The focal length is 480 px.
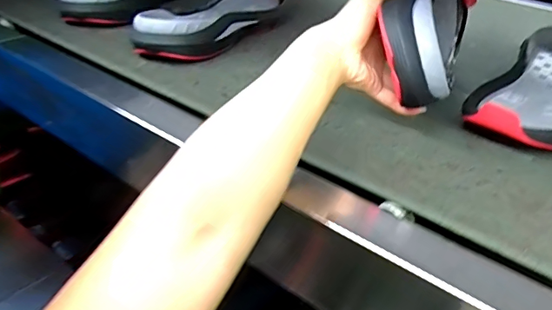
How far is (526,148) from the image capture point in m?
0.427

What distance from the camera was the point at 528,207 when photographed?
1.172 feet

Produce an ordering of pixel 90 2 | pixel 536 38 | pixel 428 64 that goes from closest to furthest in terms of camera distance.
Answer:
pixel 428 64
pixel 536 38
pixel 90 2

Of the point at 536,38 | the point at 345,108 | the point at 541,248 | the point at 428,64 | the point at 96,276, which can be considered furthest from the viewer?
the point at 536,38

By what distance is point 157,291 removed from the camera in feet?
0.848

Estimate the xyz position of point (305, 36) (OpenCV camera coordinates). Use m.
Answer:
(0.026, -0.096, 0.393)

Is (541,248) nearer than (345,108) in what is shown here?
Yes

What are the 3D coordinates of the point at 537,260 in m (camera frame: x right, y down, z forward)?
(0.182, 0.075, 0.312)

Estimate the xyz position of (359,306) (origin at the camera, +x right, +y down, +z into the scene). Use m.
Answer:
(0.118, 0.209, 0.663)

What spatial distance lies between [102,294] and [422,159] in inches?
11.22

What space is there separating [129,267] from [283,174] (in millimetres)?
115

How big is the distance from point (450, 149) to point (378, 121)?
3.27 inches

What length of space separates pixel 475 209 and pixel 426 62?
126 millimetres

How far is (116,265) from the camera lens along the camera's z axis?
255 mm

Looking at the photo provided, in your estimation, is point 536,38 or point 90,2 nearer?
point 536,38

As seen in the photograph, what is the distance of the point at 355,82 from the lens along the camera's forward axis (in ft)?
1.363

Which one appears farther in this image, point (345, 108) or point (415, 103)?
point (345, 108)

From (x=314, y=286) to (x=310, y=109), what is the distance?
340mm

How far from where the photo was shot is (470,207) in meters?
0.361

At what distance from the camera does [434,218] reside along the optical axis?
1.162 ft

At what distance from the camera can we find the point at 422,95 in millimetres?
405

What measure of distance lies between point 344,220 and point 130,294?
25.5cm

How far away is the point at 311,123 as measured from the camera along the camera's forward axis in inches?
14.56
